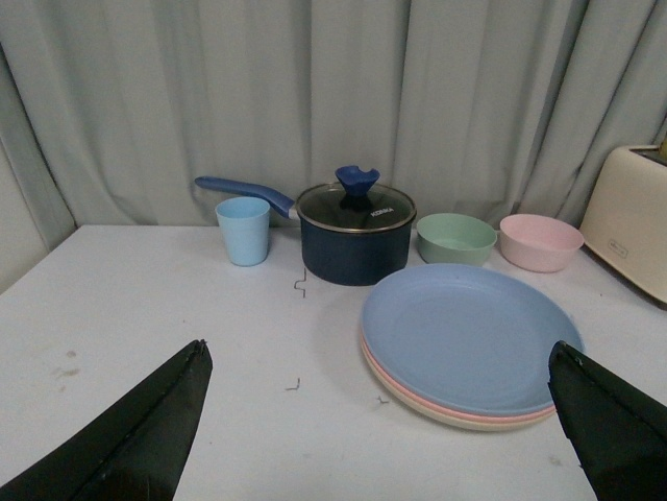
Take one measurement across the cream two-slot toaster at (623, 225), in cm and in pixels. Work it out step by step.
Real size ≈ 18.7 cm
Opposite edges: (623, 147), (623, 275)
Size in the image = 275 - 147 = 128 px
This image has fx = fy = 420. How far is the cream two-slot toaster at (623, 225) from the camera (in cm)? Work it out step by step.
Depth = focal length * real size / size in the image = 420 * 18.7 / 128 = 61.4 cm
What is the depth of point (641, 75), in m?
0.563
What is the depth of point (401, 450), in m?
0.360
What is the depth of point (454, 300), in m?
0.517
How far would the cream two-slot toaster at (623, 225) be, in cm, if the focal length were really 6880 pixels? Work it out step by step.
Depth = focal length * real size / size in the image = 6880 * 18.7 / 128 = 1005.1 cm
